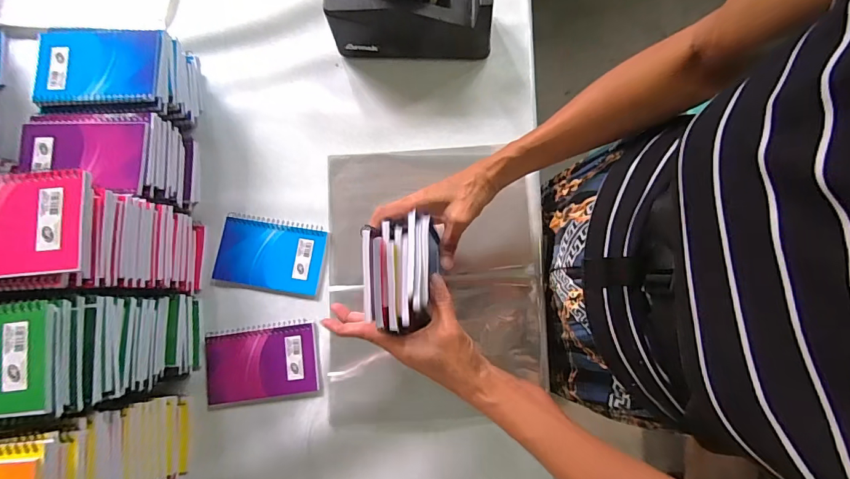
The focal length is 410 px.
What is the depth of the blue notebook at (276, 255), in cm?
50.9
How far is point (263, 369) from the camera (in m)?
0.48
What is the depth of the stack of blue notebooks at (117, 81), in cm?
49.9
